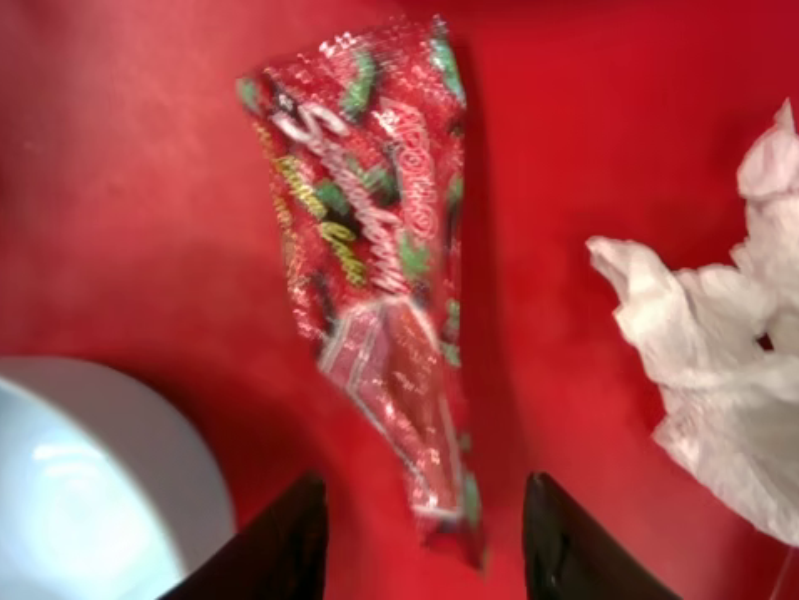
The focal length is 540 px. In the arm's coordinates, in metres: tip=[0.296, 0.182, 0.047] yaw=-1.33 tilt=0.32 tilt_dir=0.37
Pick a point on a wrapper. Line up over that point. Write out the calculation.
Wrapper: at (356, 104)
Where the gripper would land: (431, 417)
Offset right in the picture ≈ -0.019 m
Offset up in the picture ≈ 0.077 m
Picture right, in the arm's axes = (cos(yaw), sin(yaw)) = (cos(-1.33), sin(-1.33)) = (0.238, -0.971)
Picture up, in the arm's axes = (-sin(yaw), cos(yaw)) = (0.971, 0.238)
Move = offset right × picture right + offset up × picture up = -0.019 × (0.238, -0.971) + 0.077 × (0.971, 0.238) = (0.070, 0.037) m
Goal = tip + move = (0.296, 0.182) + (0.070, 0.037) = (0.366, 0.219) m
Length of the move = √(0.070² + 0.037²) = 0.079 m
Lined up to begin with (within 0.02 m)? 0.079 ≥ 0.02, so no
